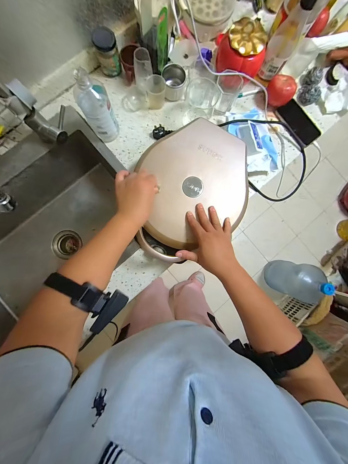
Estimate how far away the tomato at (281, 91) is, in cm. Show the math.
Edge pixels: (277, 74), (277, 107)
Actual size: about 9.8 cm
Size in the image = 107 - 74 = 33 px
Focal length: about 180 px
Depth = focal length * actual size / size in the image = 180 * 9.8 / 33 = 53.5 cm
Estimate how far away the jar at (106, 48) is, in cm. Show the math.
Edge pixels: (100, 26), (113, 77)
Actual size: about 14.5 cm
Size in the image = sqrt((113 - 100)^2 + (77 - 26)^2) = 53 px
Depth = focal length * actual size / size in the image = 180 * 14.5 / 53 = 49.2 cm
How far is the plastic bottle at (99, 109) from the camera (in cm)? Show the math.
Edge pixels: (75, 69), (115, 139)
Actual size: about 19.5 cm
Size in the image = sqrt((115 - 75)^2 + (139 - 69)^2) = 81 px
Depth = focal length * actual size / size in the image = 180 * 19.5 / 81 = 43.3 cm
